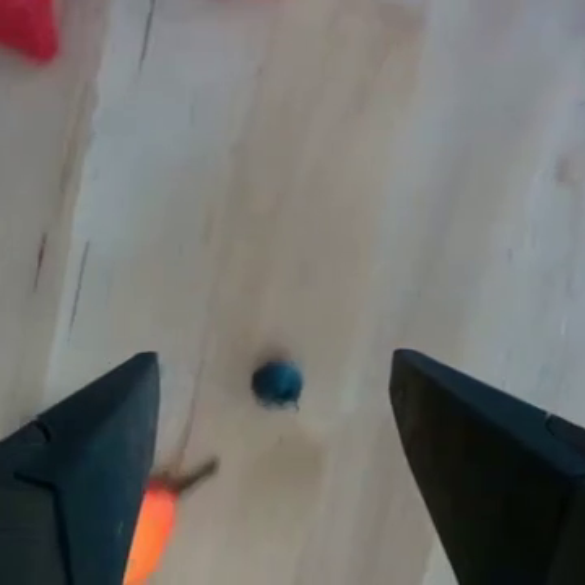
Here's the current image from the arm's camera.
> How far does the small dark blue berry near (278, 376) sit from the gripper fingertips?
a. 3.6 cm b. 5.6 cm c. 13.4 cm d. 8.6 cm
b
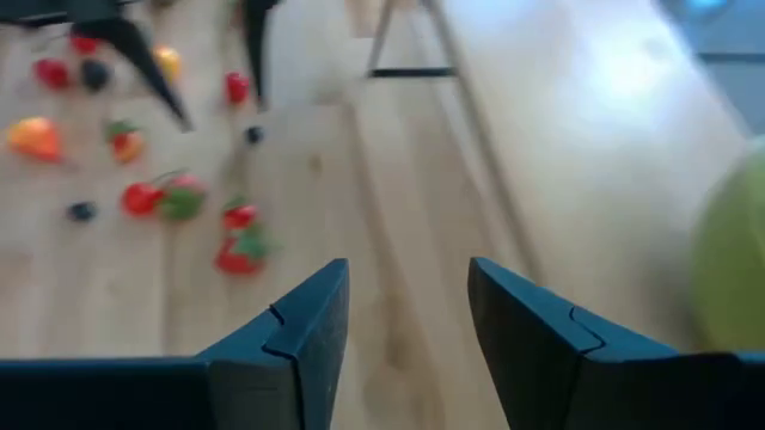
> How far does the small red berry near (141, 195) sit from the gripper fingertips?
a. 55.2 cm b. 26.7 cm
b
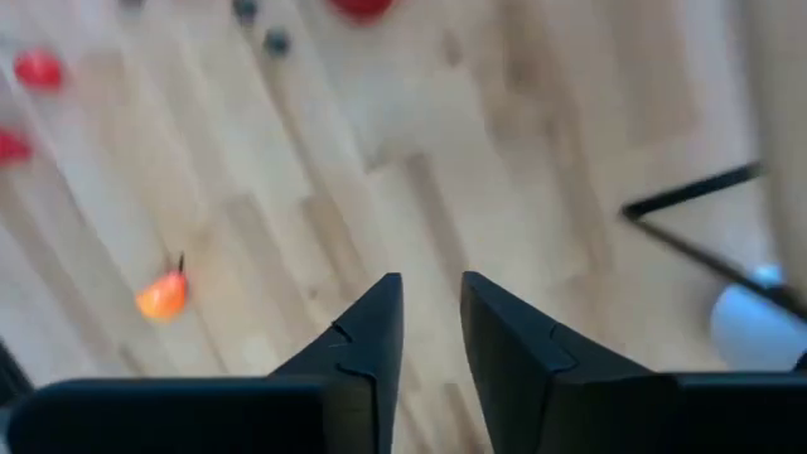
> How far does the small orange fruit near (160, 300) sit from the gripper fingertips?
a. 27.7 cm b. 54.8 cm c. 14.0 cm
a
